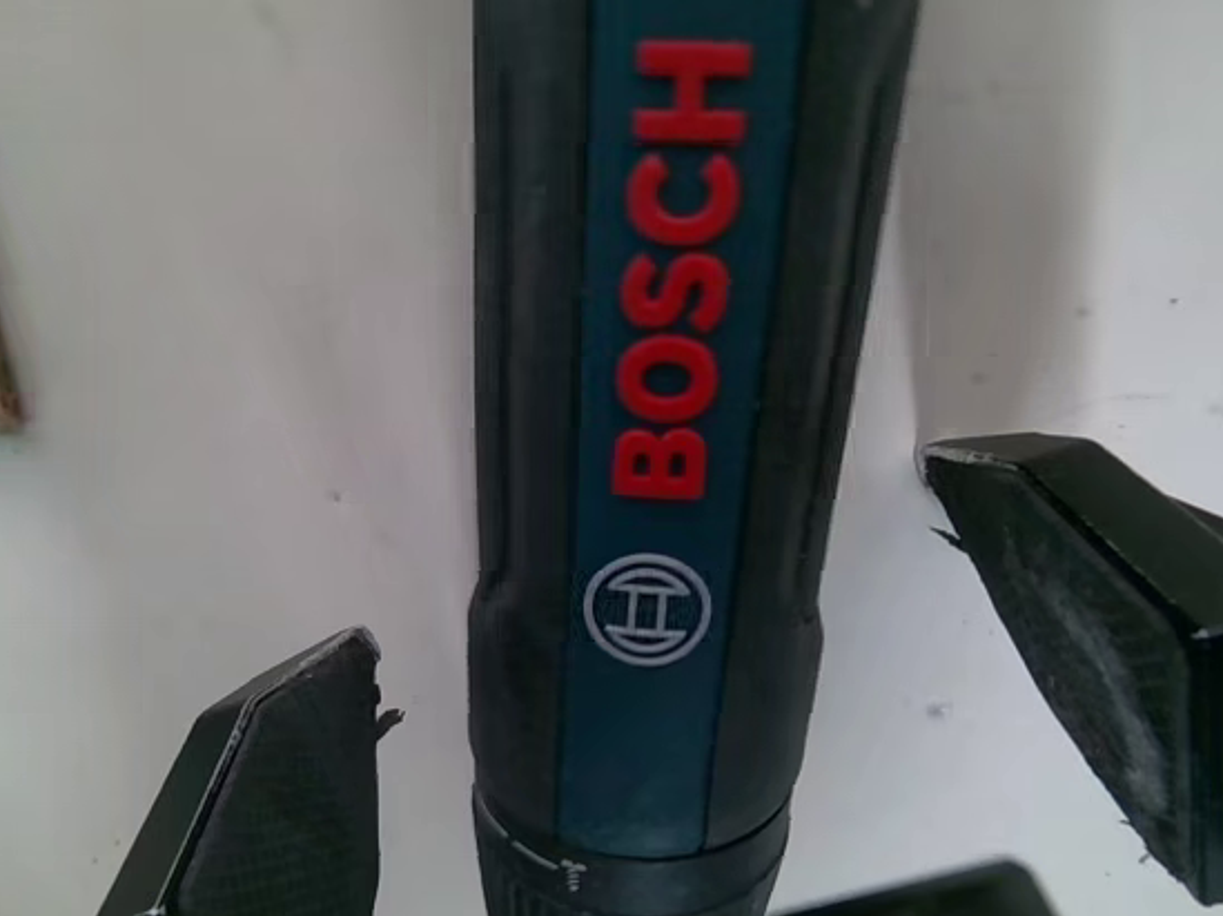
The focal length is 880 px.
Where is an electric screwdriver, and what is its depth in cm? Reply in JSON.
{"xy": [696, 422], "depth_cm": 7.0}
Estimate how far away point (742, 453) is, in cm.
7.2
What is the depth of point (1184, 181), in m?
0.09
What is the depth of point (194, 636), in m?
0.12
